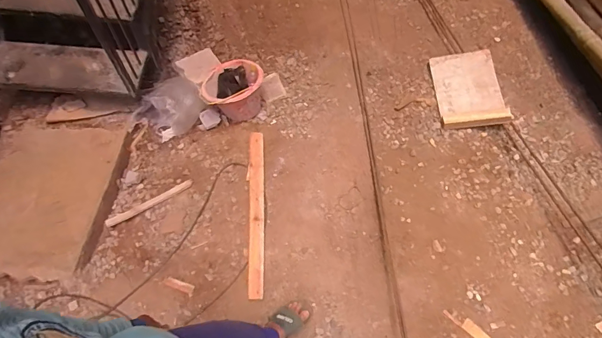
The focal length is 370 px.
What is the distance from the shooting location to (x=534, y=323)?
4.545ft

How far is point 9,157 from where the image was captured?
153.1 centimetres

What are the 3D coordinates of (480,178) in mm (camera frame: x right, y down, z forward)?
(843, 47, 1721)

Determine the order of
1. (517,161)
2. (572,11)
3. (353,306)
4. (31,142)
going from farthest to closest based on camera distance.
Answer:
(572,11) → (517,161) → (31,142) → (353,306)

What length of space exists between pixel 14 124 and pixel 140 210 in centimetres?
72.4

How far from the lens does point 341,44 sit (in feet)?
7.230

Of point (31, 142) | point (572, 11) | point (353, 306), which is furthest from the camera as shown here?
point (572, 11)

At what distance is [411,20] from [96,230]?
2.058m

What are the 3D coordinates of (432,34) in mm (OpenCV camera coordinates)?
(798, -817, 2230)

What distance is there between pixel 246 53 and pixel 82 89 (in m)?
0.925

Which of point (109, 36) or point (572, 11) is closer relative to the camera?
point (109, 36)

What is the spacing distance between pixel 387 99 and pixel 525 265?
100.5 centimetres

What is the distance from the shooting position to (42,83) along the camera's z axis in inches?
62.23

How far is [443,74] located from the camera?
2003mm

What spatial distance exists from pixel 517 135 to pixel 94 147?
199.6cm

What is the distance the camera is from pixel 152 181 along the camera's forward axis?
1650 millimetres

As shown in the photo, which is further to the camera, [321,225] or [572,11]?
[572,11]

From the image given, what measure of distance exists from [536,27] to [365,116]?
1244 mm

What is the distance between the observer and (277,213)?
161.8 centimetres

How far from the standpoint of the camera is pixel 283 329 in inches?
50.74

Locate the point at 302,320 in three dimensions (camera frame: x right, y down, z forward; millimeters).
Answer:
(5, 540, 1305)

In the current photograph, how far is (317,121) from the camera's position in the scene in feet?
6.222

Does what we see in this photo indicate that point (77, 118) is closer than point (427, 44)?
Yes
